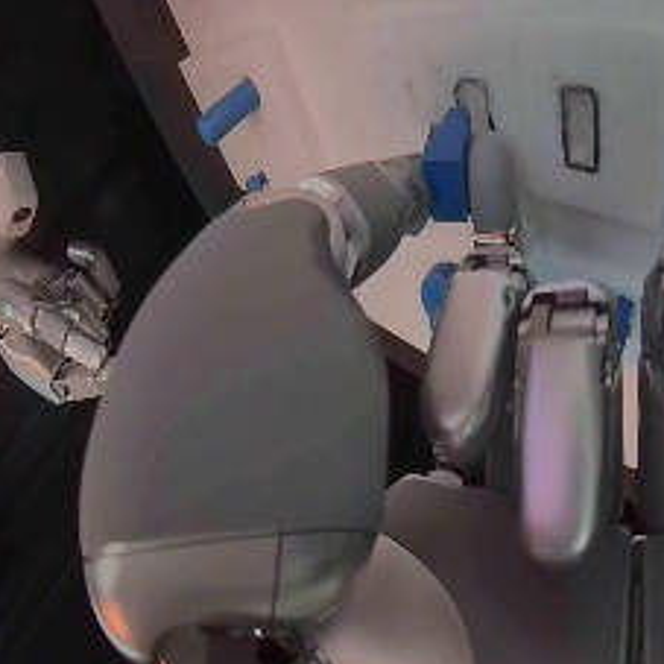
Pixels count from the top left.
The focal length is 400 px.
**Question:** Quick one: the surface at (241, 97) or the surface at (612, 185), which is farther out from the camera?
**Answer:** The surface at (241, 97)

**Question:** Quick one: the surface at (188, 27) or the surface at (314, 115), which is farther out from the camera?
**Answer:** The surface at (188, 27)

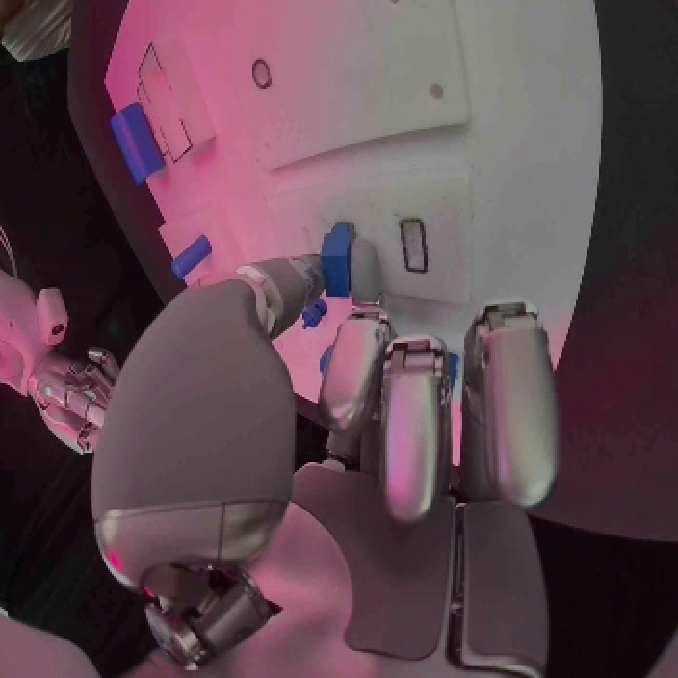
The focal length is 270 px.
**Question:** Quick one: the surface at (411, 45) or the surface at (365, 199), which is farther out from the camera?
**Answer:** The surface at (365, 199)

